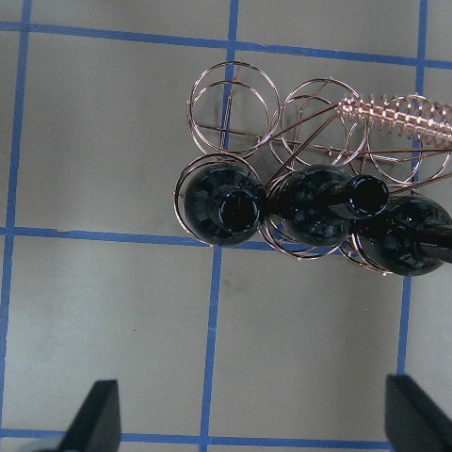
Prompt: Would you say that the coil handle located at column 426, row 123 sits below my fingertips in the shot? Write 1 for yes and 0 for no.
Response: 0.

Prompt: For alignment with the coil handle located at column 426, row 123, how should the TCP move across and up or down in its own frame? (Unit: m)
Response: Shift 0.088 m to the right and 0.103 m up.

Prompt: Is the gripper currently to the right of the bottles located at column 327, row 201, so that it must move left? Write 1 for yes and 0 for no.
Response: 0

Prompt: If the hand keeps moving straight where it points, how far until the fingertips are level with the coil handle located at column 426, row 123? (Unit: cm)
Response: 5.7 cm from the fingertips.

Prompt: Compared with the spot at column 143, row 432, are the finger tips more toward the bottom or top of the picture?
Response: The finger tips are closer to the top edge than the spot at column 143, row 432.

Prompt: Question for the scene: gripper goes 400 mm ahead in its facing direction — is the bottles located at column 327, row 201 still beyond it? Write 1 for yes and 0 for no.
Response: 0

